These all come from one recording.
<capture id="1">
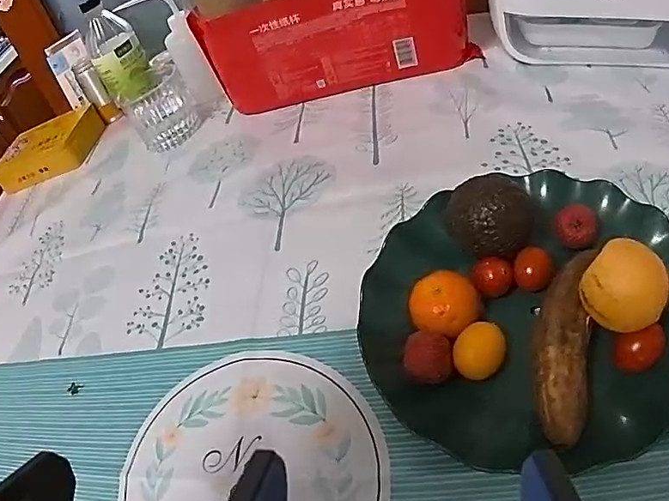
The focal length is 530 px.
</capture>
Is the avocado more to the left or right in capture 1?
right
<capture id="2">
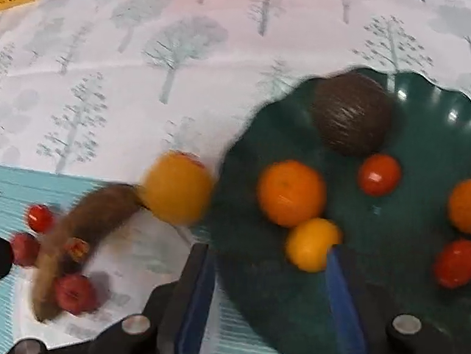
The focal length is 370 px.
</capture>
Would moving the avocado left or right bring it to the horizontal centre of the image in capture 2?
left
